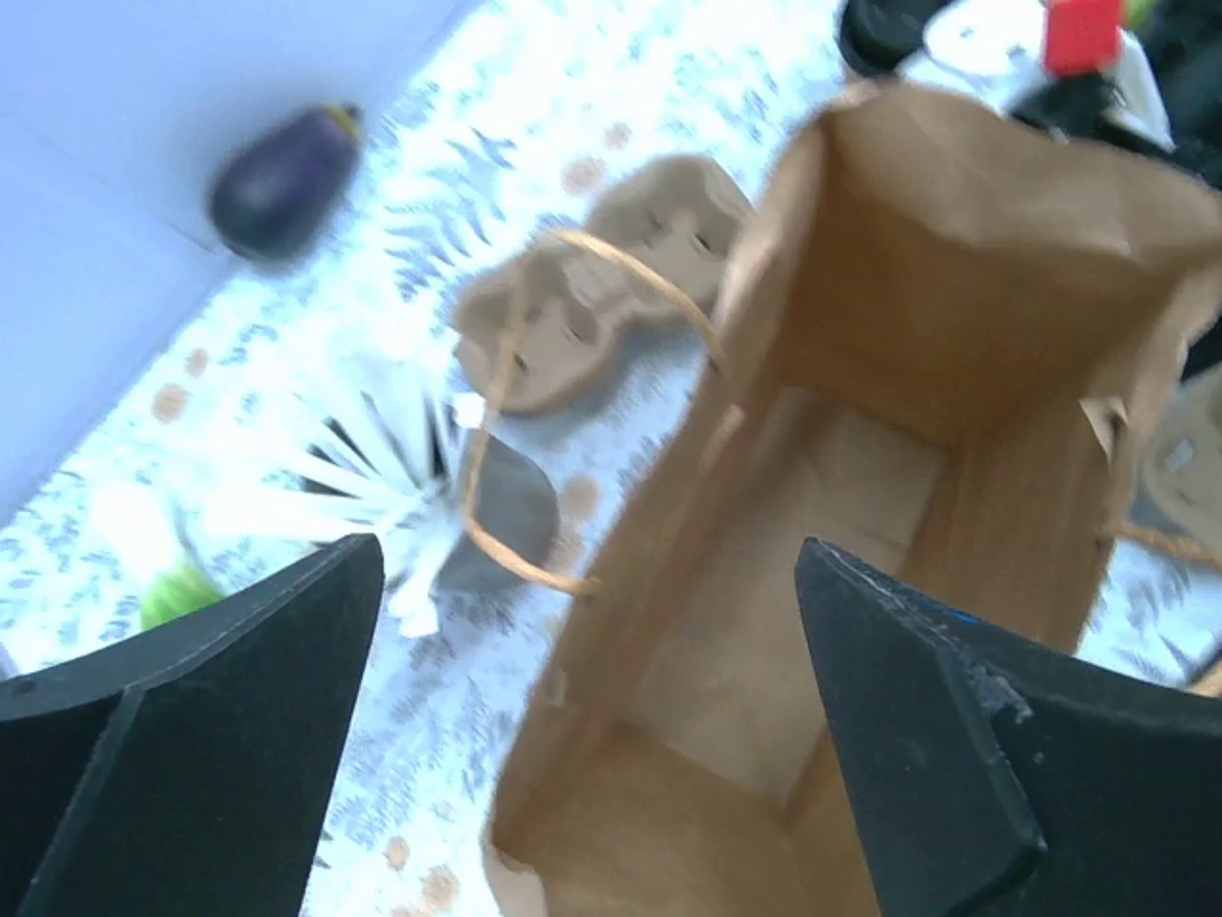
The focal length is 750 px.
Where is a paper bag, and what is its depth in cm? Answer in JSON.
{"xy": [965, 297], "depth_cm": 28.3}
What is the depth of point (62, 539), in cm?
61.5
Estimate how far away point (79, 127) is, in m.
0.49
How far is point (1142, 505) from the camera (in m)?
0.46
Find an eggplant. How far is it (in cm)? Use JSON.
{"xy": [277, 190], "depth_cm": 56.2}
